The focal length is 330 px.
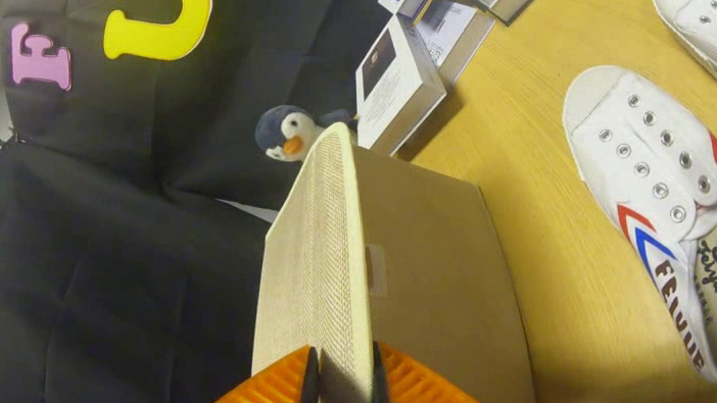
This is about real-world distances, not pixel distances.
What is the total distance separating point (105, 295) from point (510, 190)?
951 millimetres

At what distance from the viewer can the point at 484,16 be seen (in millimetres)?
353

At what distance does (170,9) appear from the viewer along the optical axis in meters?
0.61

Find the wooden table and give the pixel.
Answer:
[578, 285]

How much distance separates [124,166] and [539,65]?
4.031ft

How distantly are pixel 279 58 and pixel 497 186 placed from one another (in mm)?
694

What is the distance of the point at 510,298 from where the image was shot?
0.803 feet

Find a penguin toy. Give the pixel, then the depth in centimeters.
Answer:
[289,132], 53.2 centimeters

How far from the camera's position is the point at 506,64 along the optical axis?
1.093ft

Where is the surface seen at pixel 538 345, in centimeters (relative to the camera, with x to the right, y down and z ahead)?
(14.4, 12.8, 21.4)

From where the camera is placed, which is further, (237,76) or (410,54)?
(237,76)

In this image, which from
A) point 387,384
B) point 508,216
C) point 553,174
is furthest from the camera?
point 508,216

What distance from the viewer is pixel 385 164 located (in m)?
0.25

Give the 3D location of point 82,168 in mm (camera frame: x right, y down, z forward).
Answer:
(-948, -145, 863)

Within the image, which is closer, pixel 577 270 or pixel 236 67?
pixel 577 270

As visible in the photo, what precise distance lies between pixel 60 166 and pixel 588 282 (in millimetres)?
1364

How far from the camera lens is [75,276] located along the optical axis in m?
0.65

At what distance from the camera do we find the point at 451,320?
19.2 centimetres

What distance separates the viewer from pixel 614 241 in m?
0.18

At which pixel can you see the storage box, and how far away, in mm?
[445, 285], 210 mm

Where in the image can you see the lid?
[318, 285]
